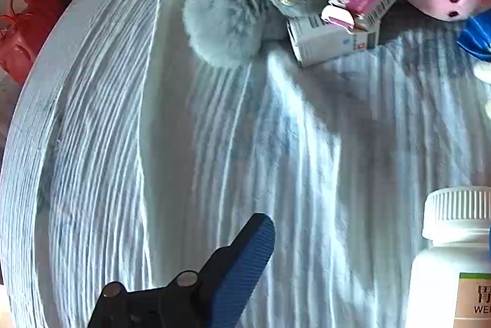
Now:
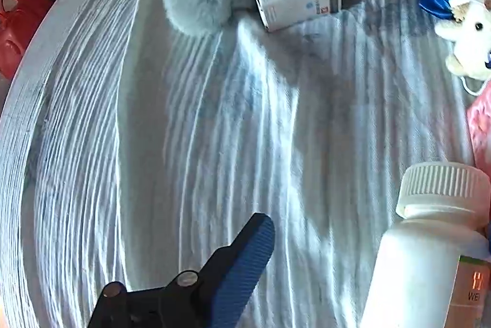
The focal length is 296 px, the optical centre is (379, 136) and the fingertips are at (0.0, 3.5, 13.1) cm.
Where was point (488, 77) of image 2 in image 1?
out of view
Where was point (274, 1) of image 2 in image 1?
[309, 36]
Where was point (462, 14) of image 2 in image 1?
out of view
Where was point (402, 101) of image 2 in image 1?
[443, 149]
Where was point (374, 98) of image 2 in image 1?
[416, 146]
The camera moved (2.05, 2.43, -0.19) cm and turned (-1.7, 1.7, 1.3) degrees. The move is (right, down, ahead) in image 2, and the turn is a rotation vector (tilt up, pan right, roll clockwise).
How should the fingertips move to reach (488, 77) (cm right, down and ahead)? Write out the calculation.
Match in image 1: out of view, so can't triangulate
Estimated depth ≈ 18.3 cm
Right of the camera ≈ 7.2 cm
Down from the camera ≈ -3.9 cm
Offset = (right, down, depth) − fingertips = (7.2, -3.9, 18.3) − (0.0, 3.5, 13.1) = (7.2, -7.4, 5.2) cm
Between the fingers? no
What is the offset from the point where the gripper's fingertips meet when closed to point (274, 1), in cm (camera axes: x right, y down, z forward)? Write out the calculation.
Match in image 1: (309, 36)
Lens distortion: too large to triangulate
Estimated depth ≈ 18.1 cm
Right of the camera ≈ -7.3 cm
Down from the camera ≈ -9.4 cm
Offset = (right, down, depth) − fingertips = (-7.3, -9.4, 18.1) − (0.0, 3.5, 13.1) = (-7.3, -12.9, 5.0) cm
Between the fingers? no
